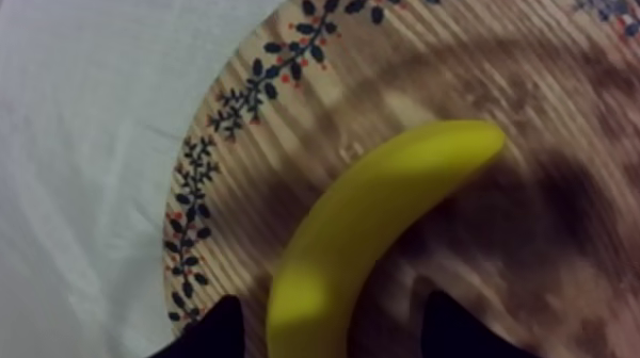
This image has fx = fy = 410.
Query: From this vantage point, how far off is pixel x=200, y=42 in centimeters? Number only.
Result: 20.7
Query: From the camera, how far is pixel x=305, y=149 in centimeters? Number only.
Result: 18.8
Query: What depth does the camera see pixel x=298, y=85 at in centimeters? Number only.
Result: 18.7
Query: Give the depth of pixel x=239, y=15 relative to the camera. In centimeters, please. Number only.
Result: 20.0
Query: Please give distance of pixel x=200, y=42 from pixel x=305, y=149. In centimeters, please. Number only.
Result: 8.6
Query: Report the point-to-point distance between pixel x=298, y=85 and pixel x=189, y=129. In centimeters, please. Number only.
Result: 6.2
